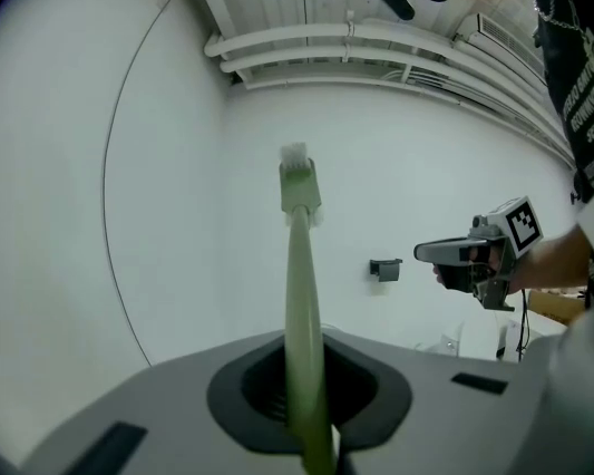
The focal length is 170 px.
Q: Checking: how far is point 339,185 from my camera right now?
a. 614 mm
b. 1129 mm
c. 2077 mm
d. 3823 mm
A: b.
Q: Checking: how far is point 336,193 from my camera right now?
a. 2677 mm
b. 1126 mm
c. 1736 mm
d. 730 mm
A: b.
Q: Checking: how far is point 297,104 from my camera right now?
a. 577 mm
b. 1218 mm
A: b.
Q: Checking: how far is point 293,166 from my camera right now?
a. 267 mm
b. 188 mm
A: b.
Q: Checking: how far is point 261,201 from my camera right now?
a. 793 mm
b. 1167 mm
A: b.
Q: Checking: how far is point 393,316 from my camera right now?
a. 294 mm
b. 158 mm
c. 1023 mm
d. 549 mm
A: c.
